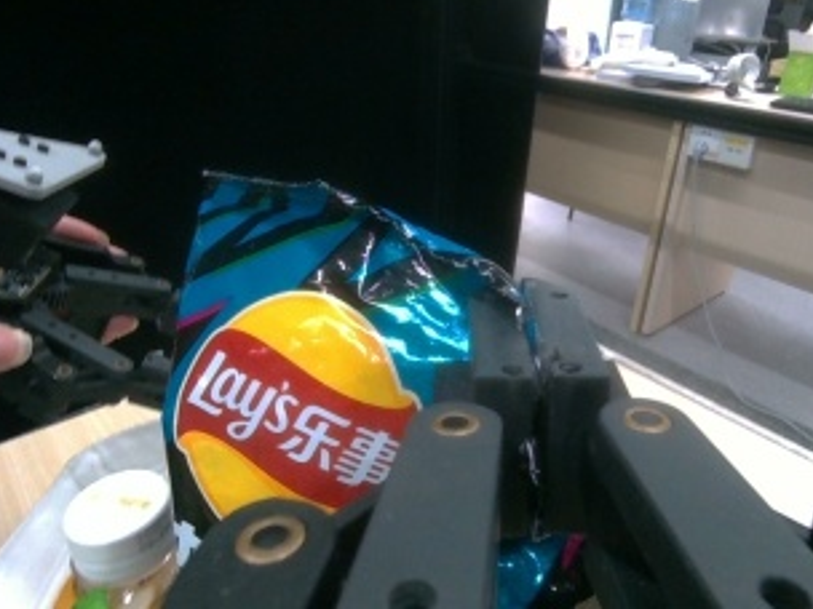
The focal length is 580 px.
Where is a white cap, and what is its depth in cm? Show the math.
Location: (121, 535)
Edge pixels: (106, 476), (135, 576)
Apparent span = √((135 - 106)² + (576 - 476)²) = 104 px
True span ≈ 3.3 cm
Distance = focal length · true span / apparent span = 580 · 3.3 / 104 = 18.4 cm
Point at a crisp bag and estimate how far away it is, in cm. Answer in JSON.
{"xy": [287, 423], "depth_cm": 10.9}
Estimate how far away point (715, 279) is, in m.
2.065
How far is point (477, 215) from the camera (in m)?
1.567
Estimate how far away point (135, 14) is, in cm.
102.7
